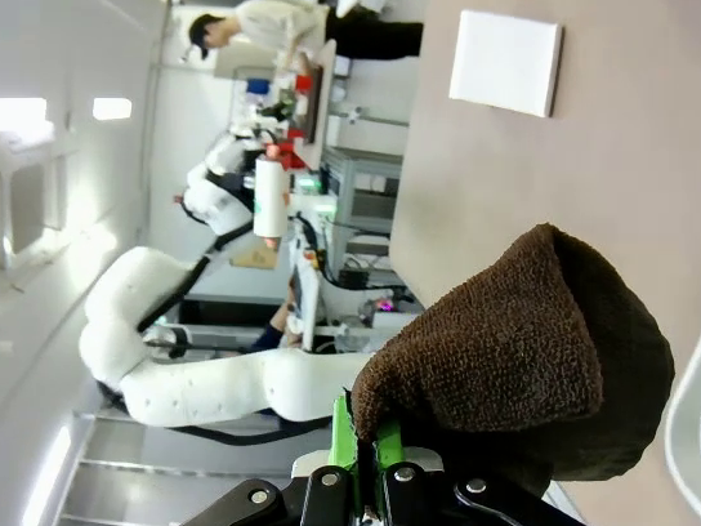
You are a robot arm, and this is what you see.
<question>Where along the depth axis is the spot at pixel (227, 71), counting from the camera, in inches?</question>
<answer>Depth: 211.6 inches.</answer>
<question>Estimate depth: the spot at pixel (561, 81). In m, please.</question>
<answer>0.442 metres from the camera.</answer>
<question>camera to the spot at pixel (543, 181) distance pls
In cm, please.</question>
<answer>I'd estimate 47.5 centimetres.</answer>
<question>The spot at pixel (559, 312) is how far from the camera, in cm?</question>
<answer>That's 11.7 centimetres.</answer>
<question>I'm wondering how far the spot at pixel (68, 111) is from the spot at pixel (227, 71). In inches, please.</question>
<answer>It comes to 112.1 inches.</answer>
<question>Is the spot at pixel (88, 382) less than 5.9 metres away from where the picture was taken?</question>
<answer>Yes</answer>
